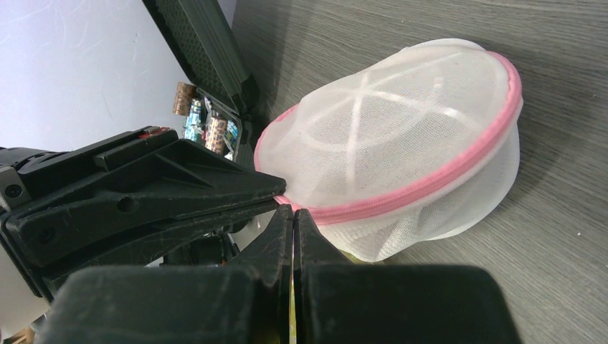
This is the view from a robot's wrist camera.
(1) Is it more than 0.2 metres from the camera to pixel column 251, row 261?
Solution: no
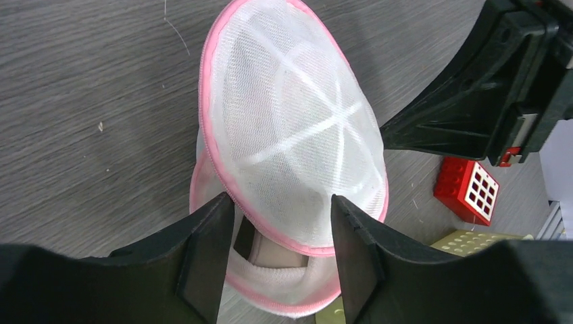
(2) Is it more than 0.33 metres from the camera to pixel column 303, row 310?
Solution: no
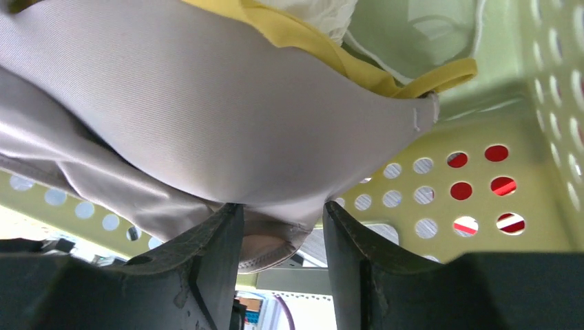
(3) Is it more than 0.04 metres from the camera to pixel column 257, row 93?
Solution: yes
